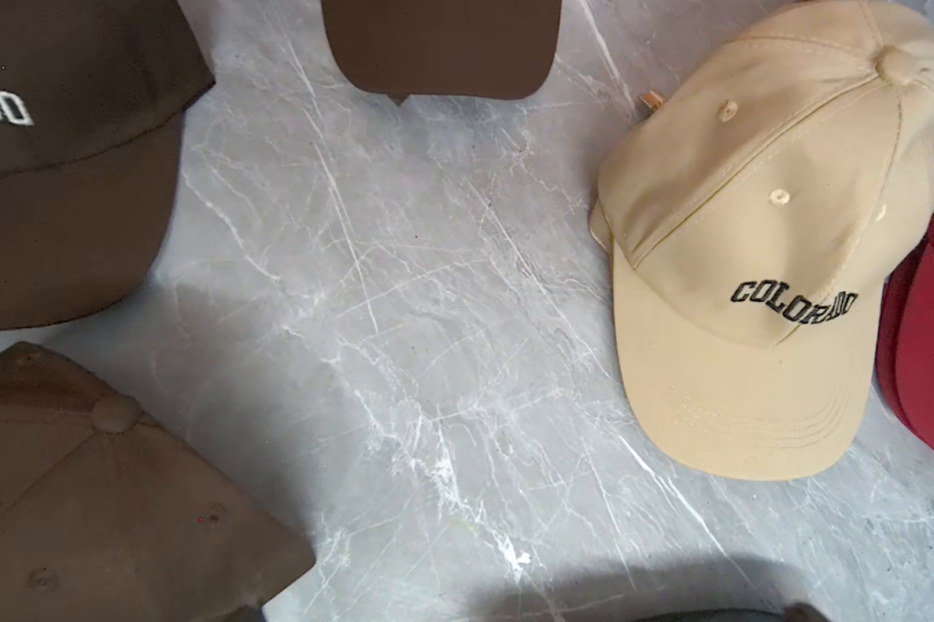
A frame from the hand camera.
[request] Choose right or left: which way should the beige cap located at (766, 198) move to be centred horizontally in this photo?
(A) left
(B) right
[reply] A
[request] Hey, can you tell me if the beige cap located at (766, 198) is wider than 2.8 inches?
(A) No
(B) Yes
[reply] B
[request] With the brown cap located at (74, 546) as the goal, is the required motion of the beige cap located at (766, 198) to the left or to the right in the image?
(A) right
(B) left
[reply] B
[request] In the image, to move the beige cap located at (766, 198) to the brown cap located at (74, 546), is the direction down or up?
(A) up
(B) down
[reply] B
